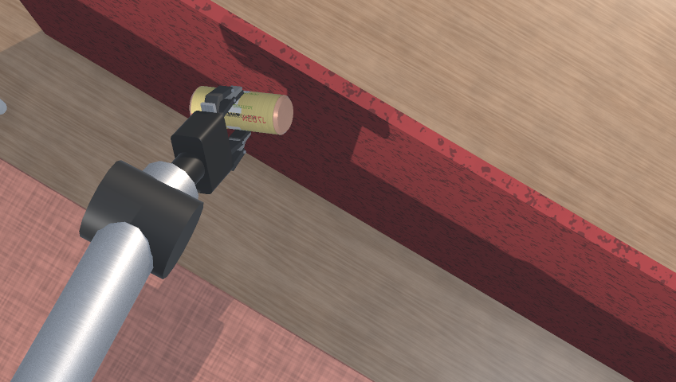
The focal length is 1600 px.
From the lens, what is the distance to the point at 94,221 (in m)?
1.907

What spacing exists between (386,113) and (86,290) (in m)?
0.457

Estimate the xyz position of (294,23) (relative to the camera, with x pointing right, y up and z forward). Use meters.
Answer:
(-0.089, 0.342, 3.264)

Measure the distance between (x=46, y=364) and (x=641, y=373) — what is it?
4.930 feet

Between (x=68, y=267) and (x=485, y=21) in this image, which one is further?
(x=485, y=21)

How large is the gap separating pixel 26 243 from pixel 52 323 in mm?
515

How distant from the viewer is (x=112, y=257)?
73.67 inches

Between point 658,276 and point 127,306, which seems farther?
point 658,276

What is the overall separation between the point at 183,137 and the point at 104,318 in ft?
0.962

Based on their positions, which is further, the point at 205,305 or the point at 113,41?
the point at 113,41

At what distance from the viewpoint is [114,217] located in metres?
1.900

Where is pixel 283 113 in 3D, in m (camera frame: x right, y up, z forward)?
(-0.072, 0.103, 2.111)

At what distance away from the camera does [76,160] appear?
322.4cm

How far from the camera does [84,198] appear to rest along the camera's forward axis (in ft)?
10.545

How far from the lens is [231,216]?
3.212 metres

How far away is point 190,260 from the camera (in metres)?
3.200

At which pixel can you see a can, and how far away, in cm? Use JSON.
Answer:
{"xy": [253, 111], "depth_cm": 210.7}

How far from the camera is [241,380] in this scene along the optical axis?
229.4 cm
